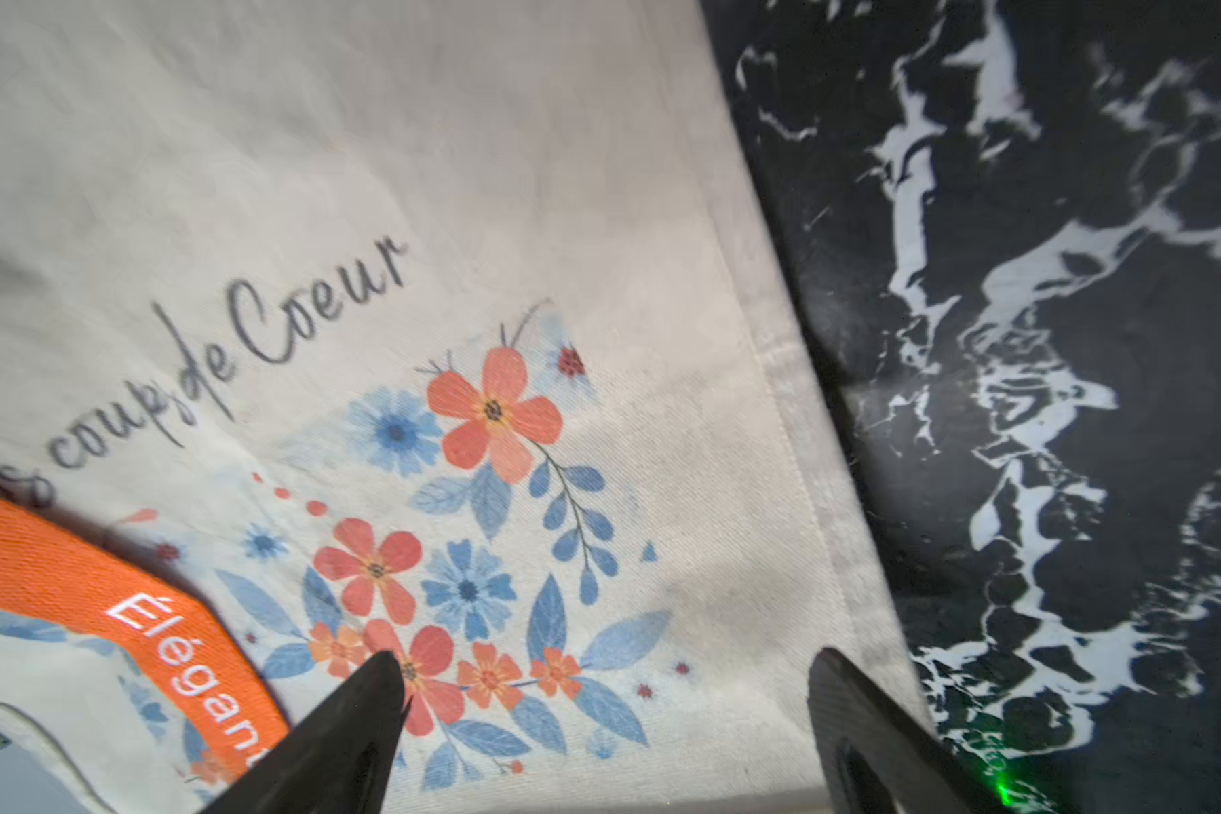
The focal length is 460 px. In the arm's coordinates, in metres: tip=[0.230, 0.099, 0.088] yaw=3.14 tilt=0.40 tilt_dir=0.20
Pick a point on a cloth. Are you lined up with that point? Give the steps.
Cloth: at (317, 216)
Spot straight below the gripper: (680, 498)
Error right in the picture ~ -0.105 m
Error up in the picture ~ 0.071 m
Picture right, in the arm's axes = (cos(yaw), sin(yaw)) = (cos(3.14), sin(3.14)) = (-1.000, 0.002)
Picture up, in the arm's axes = (-sin(yaw), cos(yaw)) = (-0.002, -1.000)
Move = error right * picture right + error up * picture up = -0.105 * (-1.000, 0.002) + 0.071 * (-0.002, -1.000) = (0.105, -0.071) m
Target = tip + move = (0.230, 0.099) + (0.105, -0.071) = (0.335, 0.028) m
Distance to move = sqrt(0.105**2 + (-0.071)**2) = 0.127 m
Lined up (within 0.02 m)? 0.127 >= 0.02, so no
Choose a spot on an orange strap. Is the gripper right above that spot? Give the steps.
Orange strap: at (235, 719)
Spot straight below the gripper: (680, 498)
Error right in the picture ~ -0.166 m
Error up in the picture ~ -0.112 m
Picture right, in the arm's axes = (cos(yaw), sin(yaw)) = (cos(3.14), sin(3.14)) = (-1.000, 0.002)
Picture up, in the arm's axes = (-sin(yaw), cos(yaw)) = (-0.002, -1.000)
Move = error right * picture right + error up * picture up = -0.166 * (-1.000, 0.002) + (-0.112) * (-0.002, -1.000) = (0.166, 0.112) m
Target = tip + move = (0.230, 0.099) + (0.166, 0.112) = (0.396, 0.211) m
Distance to move = sqrt(0.166**2 + 0.112**2) = 0.200 m
Lined up (within 0.02 m)? 0.200 >= 0.02, so no
